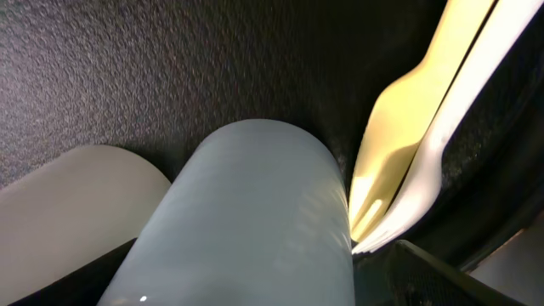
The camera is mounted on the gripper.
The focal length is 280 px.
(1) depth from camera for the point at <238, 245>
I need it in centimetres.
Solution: 7.1 centimetres
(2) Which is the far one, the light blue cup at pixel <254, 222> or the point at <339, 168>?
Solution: the point at <339, 168>
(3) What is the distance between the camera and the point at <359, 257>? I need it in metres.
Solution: 0.131 metres
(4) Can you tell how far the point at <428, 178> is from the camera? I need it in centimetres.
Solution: 10.8 centimetres
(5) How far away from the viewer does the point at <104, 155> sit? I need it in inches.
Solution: 4.8 inches
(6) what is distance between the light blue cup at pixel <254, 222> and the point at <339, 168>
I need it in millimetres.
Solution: 57 millimetres
